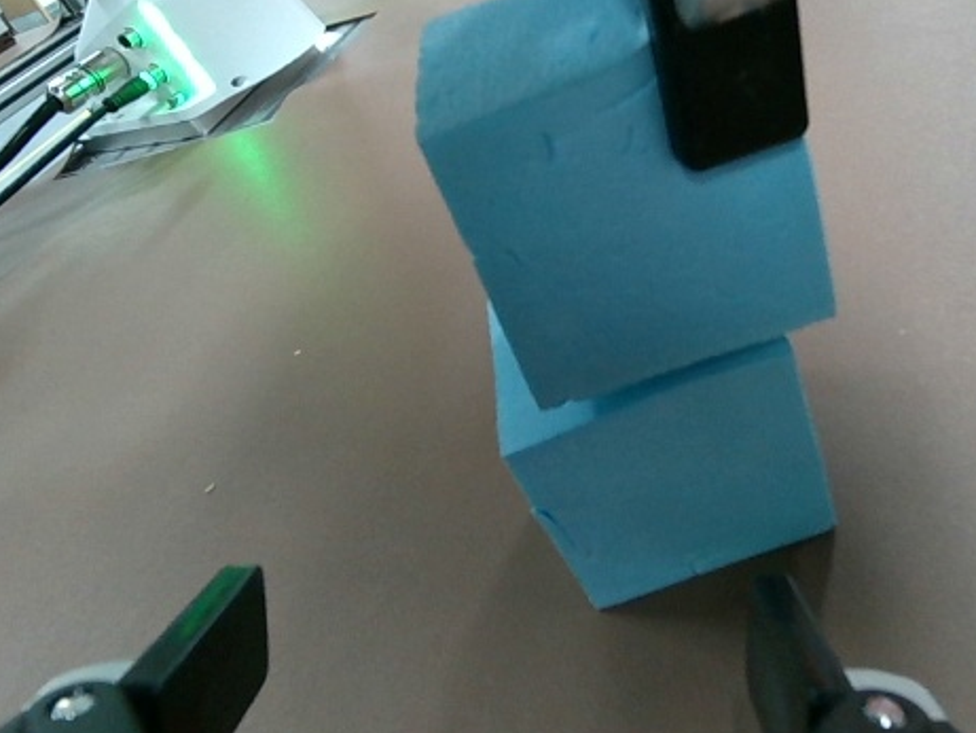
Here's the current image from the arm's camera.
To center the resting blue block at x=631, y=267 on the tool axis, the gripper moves 2.2 cm right and 6.6 cm up.
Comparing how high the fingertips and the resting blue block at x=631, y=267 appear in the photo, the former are lower.
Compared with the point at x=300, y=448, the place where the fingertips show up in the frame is lower.
